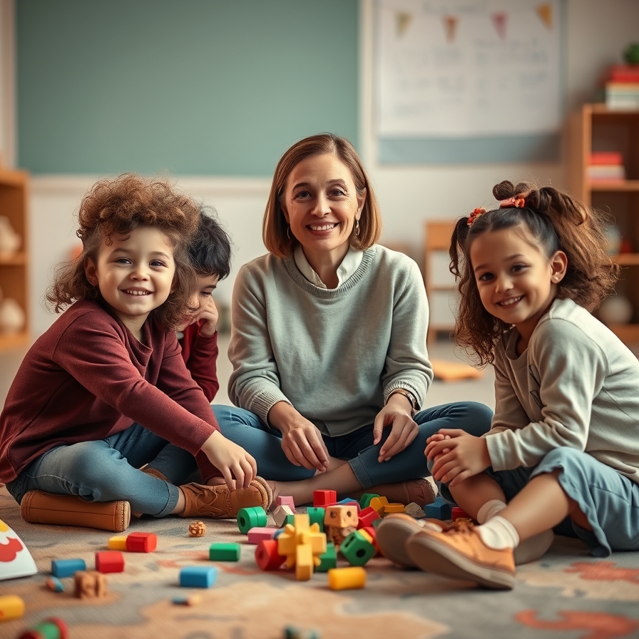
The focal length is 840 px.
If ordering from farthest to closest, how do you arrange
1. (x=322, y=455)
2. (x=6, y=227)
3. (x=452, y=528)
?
(x=6, y=227)
(x=322, y=455)
(x=452, y=528)

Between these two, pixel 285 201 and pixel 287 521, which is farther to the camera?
pixel 285 201

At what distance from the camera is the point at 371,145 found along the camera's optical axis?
4633 mm

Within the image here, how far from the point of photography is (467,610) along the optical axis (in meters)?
0.92

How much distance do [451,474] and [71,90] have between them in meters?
4.06

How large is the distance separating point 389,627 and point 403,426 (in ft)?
1.91

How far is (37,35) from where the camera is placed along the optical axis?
15.0 ft

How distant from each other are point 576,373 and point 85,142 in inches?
159

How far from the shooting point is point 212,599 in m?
0.95

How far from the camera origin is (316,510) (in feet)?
4.14

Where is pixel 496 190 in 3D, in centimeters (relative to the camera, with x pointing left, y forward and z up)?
(-28, 135, 21)

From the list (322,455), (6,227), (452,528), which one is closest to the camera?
(452,528)

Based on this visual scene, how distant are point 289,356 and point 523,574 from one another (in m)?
0.65

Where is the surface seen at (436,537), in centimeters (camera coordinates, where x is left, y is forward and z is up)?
(-13, 96, -25)

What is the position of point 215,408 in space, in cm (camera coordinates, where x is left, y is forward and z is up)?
(19, 152, -16)

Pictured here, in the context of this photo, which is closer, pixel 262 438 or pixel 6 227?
pixel 262 438

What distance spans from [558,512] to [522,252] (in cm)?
37

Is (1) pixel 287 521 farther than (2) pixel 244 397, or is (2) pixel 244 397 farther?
(2) pixel 244 397

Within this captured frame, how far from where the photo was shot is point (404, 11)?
4.55 metres

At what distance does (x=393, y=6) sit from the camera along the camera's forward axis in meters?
4.54

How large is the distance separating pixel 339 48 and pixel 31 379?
11.9ft

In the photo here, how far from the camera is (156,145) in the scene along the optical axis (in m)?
4.66

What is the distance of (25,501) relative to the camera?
1.34 m
